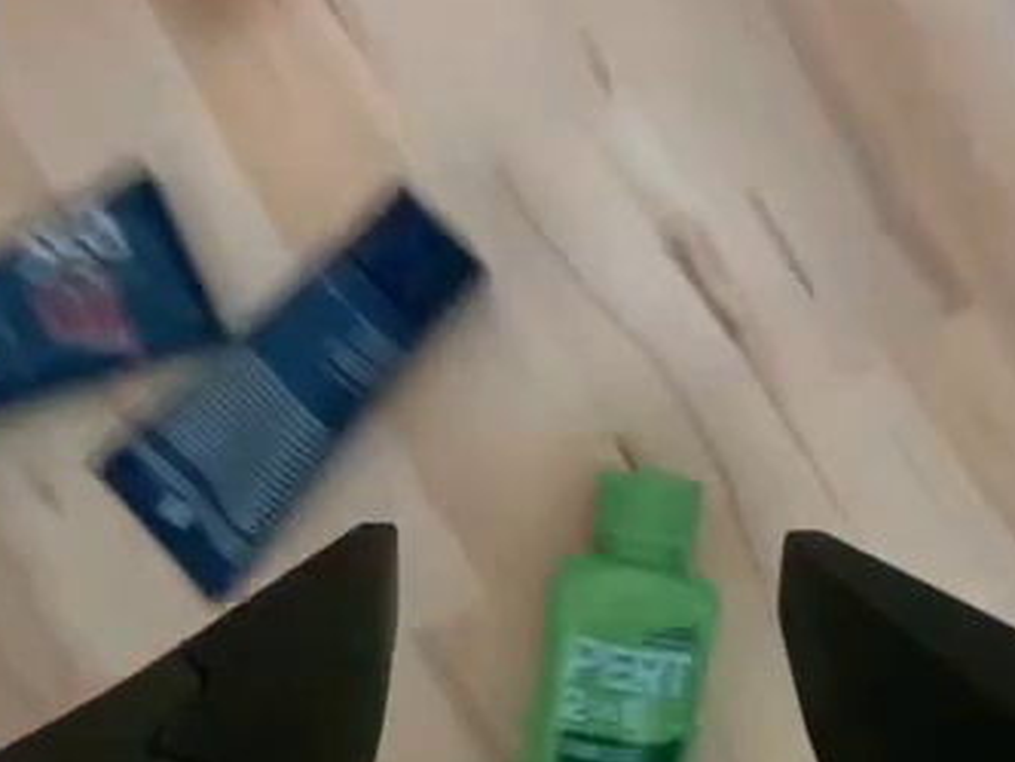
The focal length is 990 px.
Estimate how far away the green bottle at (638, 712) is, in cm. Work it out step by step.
Actual span: about 3.4 cm
Edge pixels: (535, 697), (696, 721)
Apparent span = sqrt((696 - 535)^2 + (721 - 697)^2) = 163 px
Depth = focal length * actual span / apparent span = 990 * 3.4 / 163 = 20.7 cm
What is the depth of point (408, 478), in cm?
23.6
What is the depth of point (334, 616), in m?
0.081
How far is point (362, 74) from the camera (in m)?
0.241
